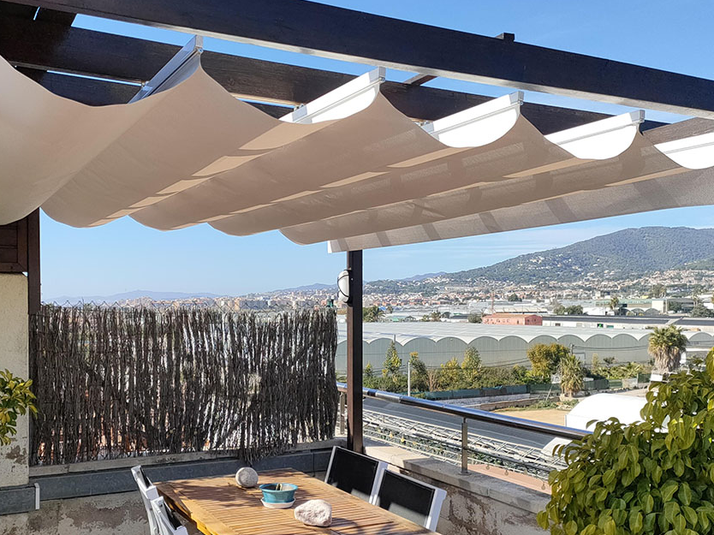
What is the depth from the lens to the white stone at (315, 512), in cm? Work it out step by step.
Edges: (293, 512), (332, 512)
Physical size across the line of sight ~ 19.4 cm
Apparent size = 332 - 293 = 39 px
Focal length ~ 710 px
Depth = focal length * physical size / apparent size = 710 * 19.4 / 39 = 353.2 cm
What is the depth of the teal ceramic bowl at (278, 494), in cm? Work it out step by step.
Edges: (259, 488), (298, 487)
Physical size across the line of sight ~ 21.9 cm
Apparent size = sqrt((298 - 259)**2 + (488 - 487)**2) = 39 px
Depth = focal length * physical size / apparent size = 710 * 21.9 / 39 = 398.7 cm
